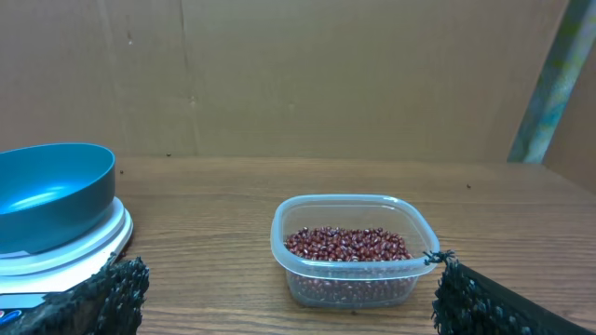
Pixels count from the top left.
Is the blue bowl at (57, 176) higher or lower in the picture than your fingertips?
higher

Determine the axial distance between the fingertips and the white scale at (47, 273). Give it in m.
about 0.154 m

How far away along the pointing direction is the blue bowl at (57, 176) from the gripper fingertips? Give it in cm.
about 28.0 cm

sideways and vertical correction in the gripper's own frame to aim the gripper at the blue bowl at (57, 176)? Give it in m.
left by 0.316 m, then down by 0.106 m

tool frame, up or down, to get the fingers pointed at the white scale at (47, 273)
down

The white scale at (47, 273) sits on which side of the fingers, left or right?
left

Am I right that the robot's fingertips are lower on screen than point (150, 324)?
no

